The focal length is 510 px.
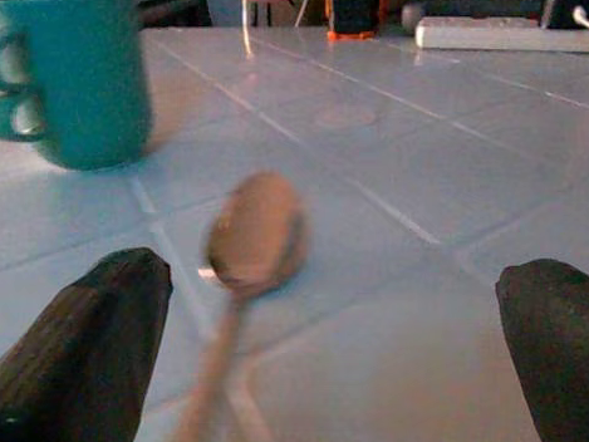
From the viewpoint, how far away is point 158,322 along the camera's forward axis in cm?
9.5

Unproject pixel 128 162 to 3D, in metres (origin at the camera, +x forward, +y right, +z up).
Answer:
(0.296, -0.098, 0.034)

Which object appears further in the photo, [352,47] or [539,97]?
[352,47]

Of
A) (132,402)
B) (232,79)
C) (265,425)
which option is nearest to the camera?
(132,402)

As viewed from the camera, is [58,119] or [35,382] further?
[58,119]

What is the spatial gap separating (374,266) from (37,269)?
13.5 centimetres

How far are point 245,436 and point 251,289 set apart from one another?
0.060m

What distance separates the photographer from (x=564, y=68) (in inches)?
17.81

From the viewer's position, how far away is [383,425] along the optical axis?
0.428ft

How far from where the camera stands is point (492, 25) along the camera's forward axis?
20.74 inches

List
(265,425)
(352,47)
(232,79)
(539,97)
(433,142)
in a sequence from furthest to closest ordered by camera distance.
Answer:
1. (352,47)
2. (232,79)
3. (539,97)
4. (433,142)
5. (265,425)

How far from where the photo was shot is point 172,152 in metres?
0.308

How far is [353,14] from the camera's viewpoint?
0.597 m

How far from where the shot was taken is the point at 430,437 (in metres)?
0.127

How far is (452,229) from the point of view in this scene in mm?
220

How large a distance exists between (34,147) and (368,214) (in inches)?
7.32

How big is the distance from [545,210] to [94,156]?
0.232 m

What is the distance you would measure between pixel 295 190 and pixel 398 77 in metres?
0.235

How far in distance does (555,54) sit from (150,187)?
0.423 metres

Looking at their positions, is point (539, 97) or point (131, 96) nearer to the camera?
point (131, 96)

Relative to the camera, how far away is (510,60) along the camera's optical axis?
48.3 cm

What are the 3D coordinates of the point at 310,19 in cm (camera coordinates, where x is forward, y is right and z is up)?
(70.7, 2.1, 27.6)

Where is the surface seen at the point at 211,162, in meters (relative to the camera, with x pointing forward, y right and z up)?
(0.293, -0.048, 0.034)
